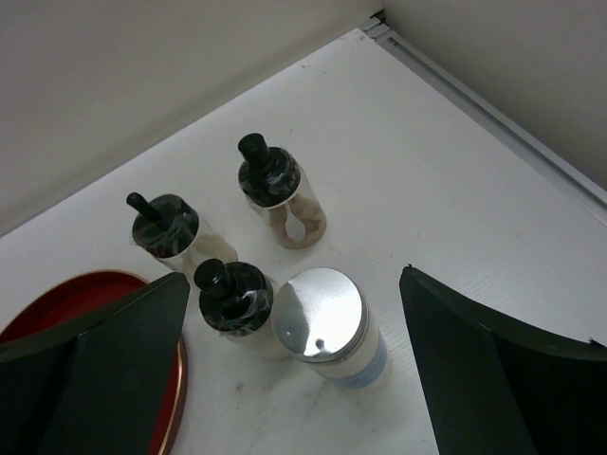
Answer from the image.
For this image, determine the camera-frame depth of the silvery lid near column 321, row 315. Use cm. 21.9 centimeters
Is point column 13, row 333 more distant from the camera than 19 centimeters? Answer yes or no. Yes
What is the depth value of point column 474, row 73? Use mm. 482 millimeters
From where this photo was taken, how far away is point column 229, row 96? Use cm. 61.5 centimeters
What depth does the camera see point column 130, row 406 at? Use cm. 10.2 centimeters
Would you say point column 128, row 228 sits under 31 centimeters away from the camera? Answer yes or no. No
